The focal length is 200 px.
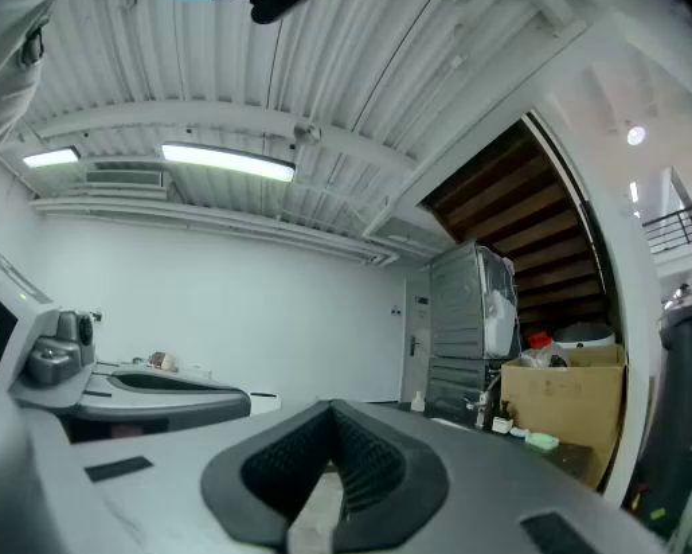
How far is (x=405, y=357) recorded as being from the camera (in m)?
3.189

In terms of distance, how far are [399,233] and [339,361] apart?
6.691ft

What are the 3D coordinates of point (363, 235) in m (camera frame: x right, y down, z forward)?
(0.232, -0.542, 2.676)

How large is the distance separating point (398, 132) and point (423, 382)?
3635 millimetres

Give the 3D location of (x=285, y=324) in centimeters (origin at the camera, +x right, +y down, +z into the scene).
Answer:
(-79.8, 62.7, 255.2)

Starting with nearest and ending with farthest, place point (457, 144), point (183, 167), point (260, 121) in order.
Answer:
point (260, 121), point (457, 144), point (183, 167)

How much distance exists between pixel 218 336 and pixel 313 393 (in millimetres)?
1460

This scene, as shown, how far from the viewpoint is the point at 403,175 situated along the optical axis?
189.2 centimetres

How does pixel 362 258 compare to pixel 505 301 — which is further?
pixel 362 258

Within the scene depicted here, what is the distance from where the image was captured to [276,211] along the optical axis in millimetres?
2770

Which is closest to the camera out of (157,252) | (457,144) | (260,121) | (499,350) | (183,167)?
(499,350)

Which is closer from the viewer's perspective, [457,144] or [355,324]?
[457,144]

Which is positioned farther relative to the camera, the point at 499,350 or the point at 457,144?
the point at 457,144

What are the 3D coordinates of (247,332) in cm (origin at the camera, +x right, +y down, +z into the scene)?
(-123.7, 69.3, 232.3)

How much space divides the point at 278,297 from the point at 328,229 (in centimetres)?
130.5

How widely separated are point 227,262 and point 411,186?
7.882ft

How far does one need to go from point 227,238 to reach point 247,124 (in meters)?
1.642

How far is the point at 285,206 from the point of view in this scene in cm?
268.6

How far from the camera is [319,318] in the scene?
277.2 centimetres

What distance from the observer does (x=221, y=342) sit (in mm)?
2153

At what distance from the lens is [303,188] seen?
238.6 cm

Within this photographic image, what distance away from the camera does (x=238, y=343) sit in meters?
2.237

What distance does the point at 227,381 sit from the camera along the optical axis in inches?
80.68
